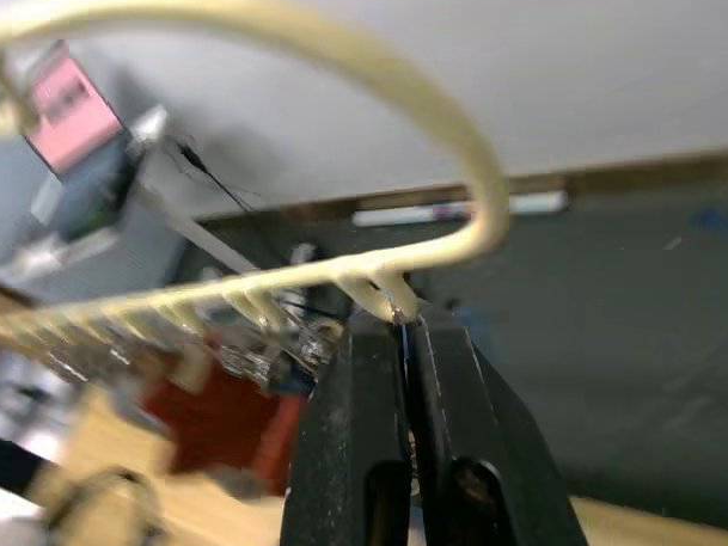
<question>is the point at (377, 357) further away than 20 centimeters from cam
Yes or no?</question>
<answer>No.</answer>
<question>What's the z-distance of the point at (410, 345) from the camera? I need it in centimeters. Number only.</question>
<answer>8.1</answer>
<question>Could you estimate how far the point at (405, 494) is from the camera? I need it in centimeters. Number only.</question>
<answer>6.1</answer>
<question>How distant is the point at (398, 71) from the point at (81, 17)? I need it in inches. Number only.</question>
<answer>1.8</answer>
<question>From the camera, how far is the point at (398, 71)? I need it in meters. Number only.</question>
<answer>0.070</answer>
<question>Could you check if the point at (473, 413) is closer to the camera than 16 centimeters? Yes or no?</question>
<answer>Yes.</answer>
